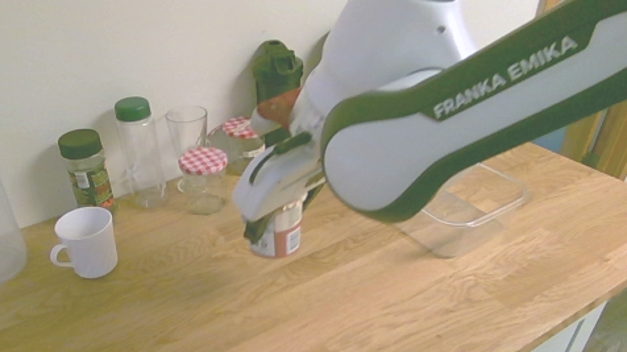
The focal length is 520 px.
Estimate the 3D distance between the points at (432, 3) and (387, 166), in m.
0.14
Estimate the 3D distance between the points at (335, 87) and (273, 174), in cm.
9.6
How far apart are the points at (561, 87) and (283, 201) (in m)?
0.31
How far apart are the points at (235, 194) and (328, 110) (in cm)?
12.5
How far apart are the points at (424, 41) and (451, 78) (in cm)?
10.8
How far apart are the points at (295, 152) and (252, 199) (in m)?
0.06
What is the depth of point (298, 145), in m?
0.50
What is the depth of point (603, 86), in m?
0.27
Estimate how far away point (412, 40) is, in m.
0.40
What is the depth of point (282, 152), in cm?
48.7
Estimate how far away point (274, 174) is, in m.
0.49
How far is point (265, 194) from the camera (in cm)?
50.0
